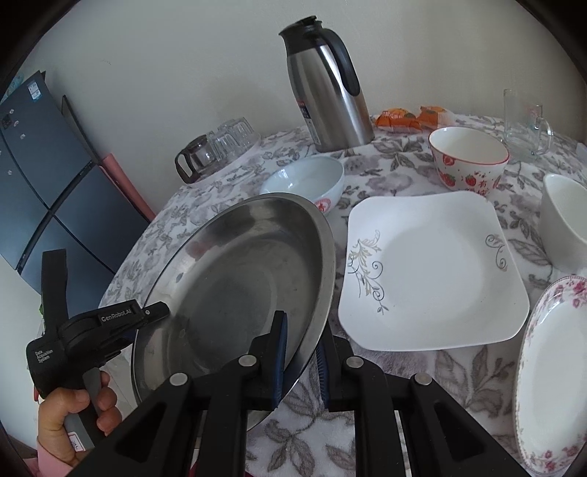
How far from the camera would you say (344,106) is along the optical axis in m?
0.321

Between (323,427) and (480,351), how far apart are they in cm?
14.1

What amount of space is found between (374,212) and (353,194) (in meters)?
0.079

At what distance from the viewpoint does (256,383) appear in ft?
0.231

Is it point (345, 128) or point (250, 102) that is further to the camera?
point (250, 102)

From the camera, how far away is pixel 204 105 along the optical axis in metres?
0.614

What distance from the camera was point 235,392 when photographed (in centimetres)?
6.1

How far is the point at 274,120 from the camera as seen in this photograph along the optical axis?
0.608 m

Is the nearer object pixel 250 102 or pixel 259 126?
pixel 250 102

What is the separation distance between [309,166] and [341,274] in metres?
0.172

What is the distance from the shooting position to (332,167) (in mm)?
281

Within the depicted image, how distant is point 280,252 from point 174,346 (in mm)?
153

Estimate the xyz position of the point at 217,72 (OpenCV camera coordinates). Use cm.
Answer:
(-25.3, -59.0, 49.8)

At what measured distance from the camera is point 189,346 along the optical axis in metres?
0.193

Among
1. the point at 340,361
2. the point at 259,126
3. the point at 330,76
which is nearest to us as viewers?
the point at 340,361

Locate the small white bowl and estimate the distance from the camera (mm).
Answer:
(305,176), 313 mm

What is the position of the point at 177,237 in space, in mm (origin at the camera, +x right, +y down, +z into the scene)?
(-255, -44, 430)

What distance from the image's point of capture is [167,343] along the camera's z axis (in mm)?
205
